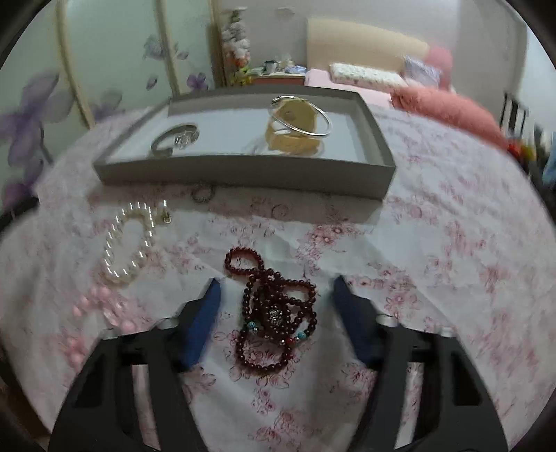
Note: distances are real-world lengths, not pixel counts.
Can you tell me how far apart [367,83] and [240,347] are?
1797mm

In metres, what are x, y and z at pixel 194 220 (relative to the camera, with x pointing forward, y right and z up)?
(0.160, -0.065, 0.004)

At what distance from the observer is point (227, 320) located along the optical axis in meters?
0.113

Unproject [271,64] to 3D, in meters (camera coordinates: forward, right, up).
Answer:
(1.550, -0.056, 1.467)

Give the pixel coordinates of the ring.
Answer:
(202, 193)

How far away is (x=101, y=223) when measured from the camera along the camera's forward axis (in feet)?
0.540

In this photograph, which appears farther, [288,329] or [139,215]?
[139,215]

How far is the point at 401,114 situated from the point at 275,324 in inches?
15.25

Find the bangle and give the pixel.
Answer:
(173,139)

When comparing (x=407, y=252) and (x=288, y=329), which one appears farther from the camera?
(x=407, y=252)

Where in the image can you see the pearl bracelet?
(130, 243)

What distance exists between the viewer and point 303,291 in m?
0.122

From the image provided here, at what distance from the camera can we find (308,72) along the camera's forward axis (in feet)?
4.958

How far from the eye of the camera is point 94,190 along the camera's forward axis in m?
0.202

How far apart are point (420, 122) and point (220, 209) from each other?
362 millimetres

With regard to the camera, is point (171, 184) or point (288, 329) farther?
point (171, 184)

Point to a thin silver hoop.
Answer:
[302, 116]

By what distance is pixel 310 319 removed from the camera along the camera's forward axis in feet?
0.364

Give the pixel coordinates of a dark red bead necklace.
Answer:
(274,309)

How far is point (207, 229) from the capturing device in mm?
154

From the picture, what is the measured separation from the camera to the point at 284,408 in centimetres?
8.0

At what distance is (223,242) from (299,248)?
52 millimetres

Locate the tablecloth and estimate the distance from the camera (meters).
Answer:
(434, 261), 0.126 meters
